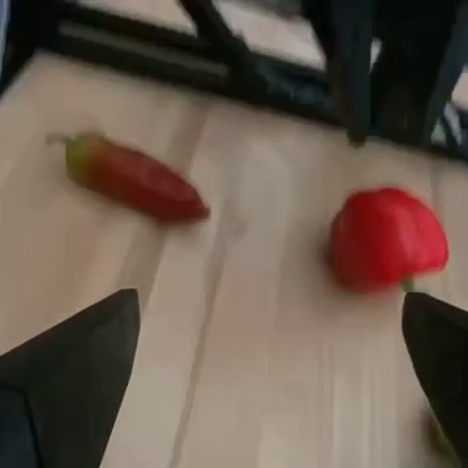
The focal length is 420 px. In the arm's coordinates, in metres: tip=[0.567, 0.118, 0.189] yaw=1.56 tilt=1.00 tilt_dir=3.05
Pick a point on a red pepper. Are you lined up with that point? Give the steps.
Red pepper: at (386, 237)
Where the gripper would land if lowered straight down: (210, 446)
Gap right in the picture ≈ 0.111 m
Gap up in the picture ≈ 0.122 m
Picture right, in the arm's axes = (cos(yaw), sin(yaw)) = (cos(1.56), sin(1.56)) = (0.011, 1.000)
Picture up, in the arm's axes = (-sin(yaw), cos(yaw)) = (-1.000, 0.011)
Move = gap right * picture right + gap up * picture up = 0.111 * (0.011, 1.000) + 0.122 * (-1.000, 0.011) = (-0.121, 0.112) m
Goal = tip + move = (0.567, 0.118) + (-0.121, 0.112) = (0.446, 0.230) m
Distance to move = sqrt((-0.121)^2 + 0.112^2) = 0.165 m
Lined up (within 0.02 m)? 0.165 >= 0.02, so no
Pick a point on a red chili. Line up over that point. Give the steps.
Red chili: at (136, 181)
Where the gripper would land if lowered straight down: (210, 446)
Gap right in the picture ≈ -0.068 m
Gap up in the picture ≈ 0.174 m
Picture right, in the arm's axes = (cos(yaw), sin(yaw)) = (cos(1.56), sin(1.56)) = (0.011, 1.000)
Picture up, in the arm's axes = (-sin(yaw), cos(yaw)) = (-1.000, 0.011)
Move = gap right * picture right + gap up * picture up = -0.068 * (0.011, 1.000) + 0.174 * (-1.000, 0.011) = (-0.175, -0.066) m
Goal = tip + move = (0.567, 0.118) + (-0.175, -0.066) = (0.392, 0.052) m
Distance to move = sqrt((-0.175)^2 + (-0.066)^2) = 0.187 m
Lined up before the move (within 0.02 m)? 0.187 >= 0.02, so no
